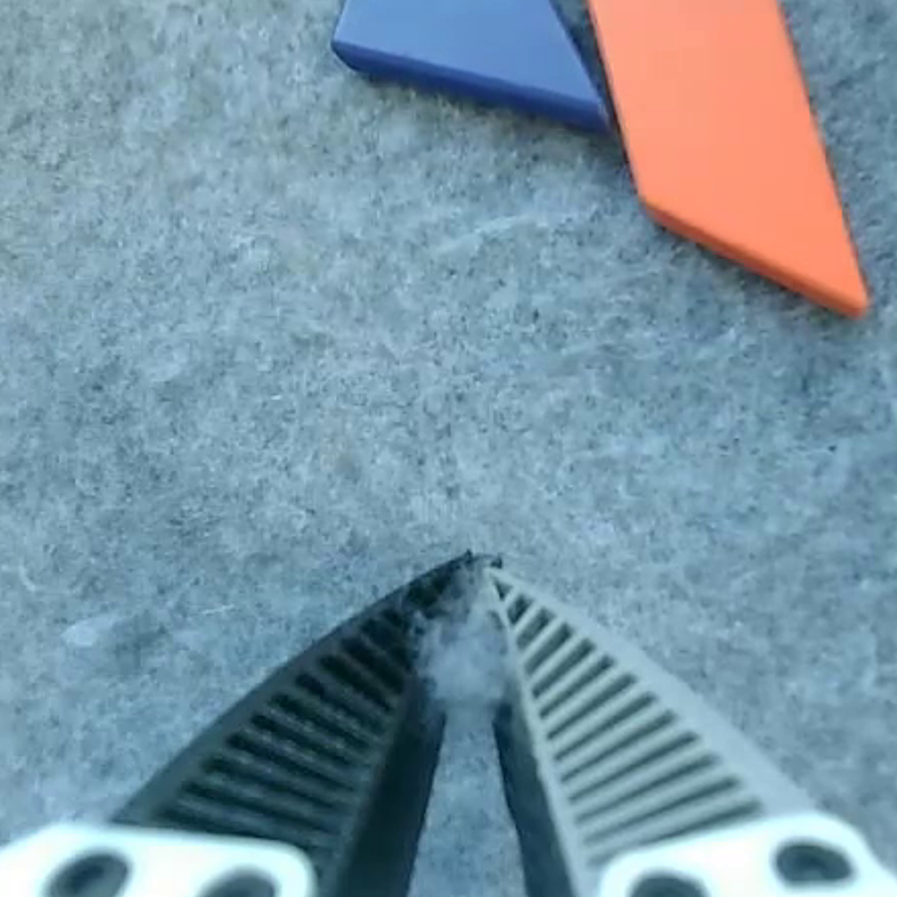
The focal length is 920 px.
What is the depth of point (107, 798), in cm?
15.7
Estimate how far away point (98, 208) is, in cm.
16.7
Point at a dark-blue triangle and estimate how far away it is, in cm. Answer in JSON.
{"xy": [459, 21], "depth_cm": 13.8}
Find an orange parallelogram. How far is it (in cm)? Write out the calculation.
Position in the image: (708, 90)
Endpoints: (630, 158), (807, 105)
Size in pixels = √((807 − 630)² + (158 − 105)²) = 185 px
Real size ≈ 2.5 cm
Depth = focal length × real size ÷ size in pixels = 920 × 2.5 ÷ 185 = 12.4 cm
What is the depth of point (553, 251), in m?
0.142
